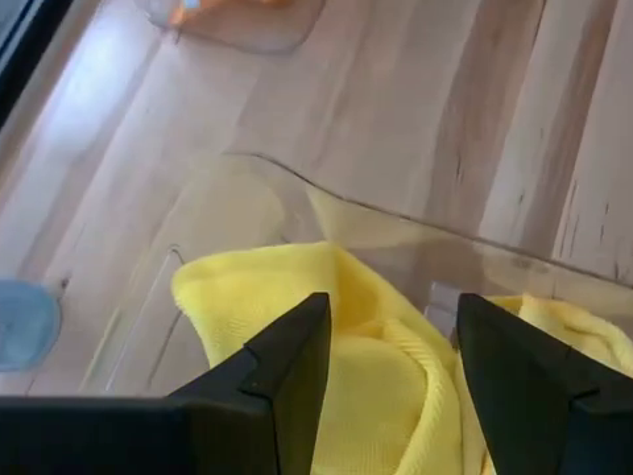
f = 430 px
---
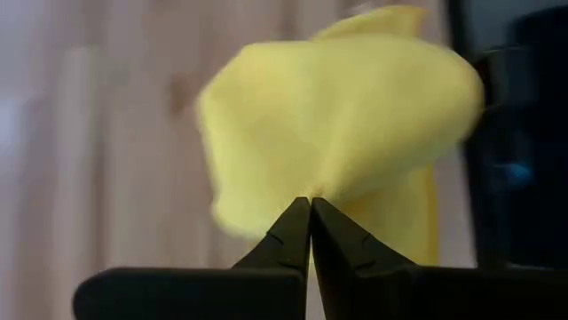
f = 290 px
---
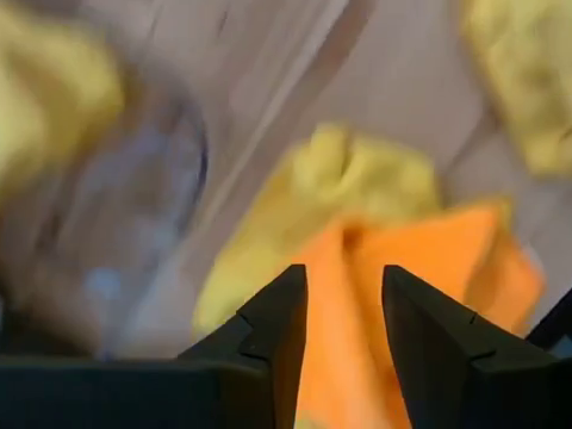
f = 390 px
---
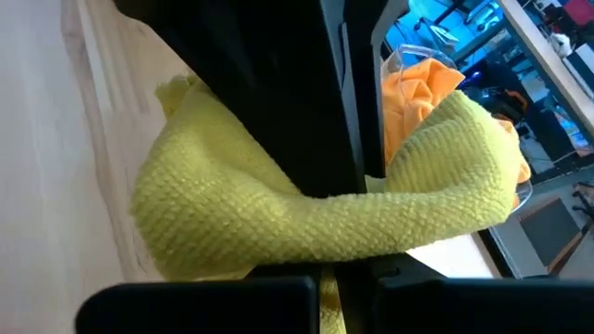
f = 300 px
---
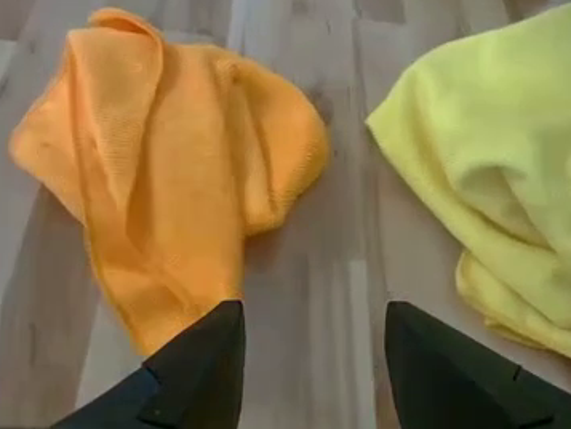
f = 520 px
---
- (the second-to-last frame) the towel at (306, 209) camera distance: 3.0 inches
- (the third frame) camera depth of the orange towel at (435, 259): 7.5 inches
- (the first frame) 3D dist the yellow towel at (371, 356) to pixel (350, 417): 1.0 inches
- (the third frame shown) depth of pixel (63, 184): 9.6 inches
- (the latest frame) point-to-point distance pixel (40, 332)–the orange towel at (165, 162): 3.9 inches
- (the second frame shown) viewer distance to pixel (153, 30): 10.6 inches
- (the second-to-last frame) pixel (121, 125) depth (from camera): 10.6 inches
